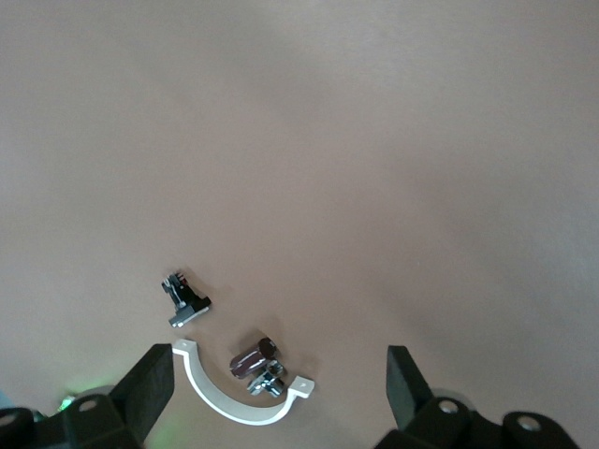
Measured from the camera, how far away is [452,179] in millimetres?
330

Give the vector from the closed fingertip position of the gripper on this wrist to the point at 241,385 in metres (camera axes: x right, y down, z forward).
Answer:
(-0.075, 0.158, 0.340)

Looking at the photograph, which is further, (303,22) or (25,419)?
(303,22)

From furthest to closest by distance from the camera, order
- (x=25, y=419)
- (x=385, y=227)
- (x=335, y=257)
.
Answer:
1. (x=335, y=257)
2. (x=385, y=227)
3. (x=25, y=419)

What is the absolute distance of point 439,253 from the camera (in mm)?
355

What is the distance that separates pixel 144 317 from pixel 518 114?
1.697ft

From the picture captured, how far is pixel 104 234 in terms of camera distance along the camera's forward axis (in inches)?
19.60

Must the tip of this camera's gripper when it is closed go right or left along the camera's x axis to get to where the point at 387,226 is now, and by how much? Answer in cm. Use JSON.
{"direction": "right", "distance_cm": 9.5}

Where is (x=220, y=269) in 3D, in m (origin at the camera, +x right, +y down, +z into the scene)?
(-0.102, 0.051, 0.451)

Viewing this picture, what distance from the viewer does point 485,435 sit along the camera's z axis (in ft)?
0.326

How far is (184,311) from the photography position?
46.3 cm

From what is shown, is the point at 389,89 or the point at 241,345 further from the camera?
the point at 241,345

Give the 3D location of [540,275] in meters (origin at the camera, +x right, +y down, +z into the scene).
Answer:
(0.219, 0.043, 0.331)

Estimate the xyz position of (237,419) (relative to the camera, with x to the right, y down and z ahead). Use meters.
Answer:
(-0.090, 0.263, 0.495)

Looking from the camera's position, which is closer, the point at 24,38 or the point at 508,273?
the point at 508,273

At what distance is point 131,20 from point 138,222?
234mm

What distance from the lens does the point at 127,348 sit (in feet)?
1.832

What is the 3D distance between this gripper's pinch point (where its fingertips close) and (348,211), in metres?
0.231

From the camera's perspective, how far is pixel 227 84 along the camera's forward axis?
14.65 inches

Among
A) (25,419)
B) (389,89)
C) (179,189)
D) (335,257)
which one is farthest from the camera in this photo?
(179,189)

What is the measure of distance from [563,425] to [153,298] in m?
0.506

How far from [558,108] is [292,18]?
0.240 m

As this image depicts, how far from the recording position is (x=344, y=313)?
41.3 centimetres

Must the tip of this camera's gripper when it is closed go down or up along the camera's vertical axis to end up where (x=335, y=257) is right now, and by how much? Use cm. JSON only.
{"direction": "up", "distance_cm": 3.1}

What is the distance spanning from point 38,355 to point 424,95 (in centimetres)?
75.1

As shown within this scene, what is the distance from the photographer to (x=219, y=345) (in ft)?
1.618

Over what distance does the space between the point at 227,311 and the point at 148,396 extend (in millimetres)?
348
